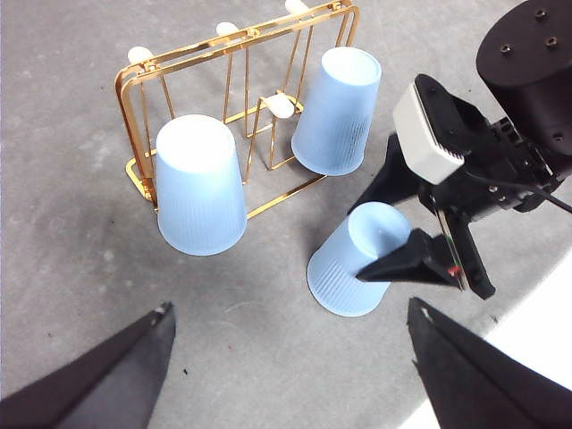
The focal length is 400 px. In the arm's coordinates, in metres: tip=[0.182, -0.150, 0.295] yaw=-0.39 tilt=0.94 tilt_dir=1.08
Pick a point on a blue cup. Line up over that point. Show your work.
Blue cup: at (332, 130)
Where the gripper would land: (253, 423)
Error right in the image ≈ 0.060 m
Error up in the image ≈ 0.245 m
Image right, in the arm's axes = (cos(yaw), sin(yaw)) = (cos(-0.39), sin(-0.39)) = (0.925, -0.380)
Image up, in the arm's axes = (-sin(yaw), cos(yaw)) = (0.380, 0.925)
Move = error right * image right + error up * image up = 0.060 * (0.925, -0.380) + 0.245 * (0.380, 0.925) = (0.149, 0.204) m
New position = tip + move = (0.182, -0.150) + (0.149, 0.204) = (0.331, 0.054) m
Length of the move = sqrt(0.149^2 + 0.204^2) = 0.253 m
Lined up to begin with (within 0.02 m)? 0.253 >= 0.02, so no
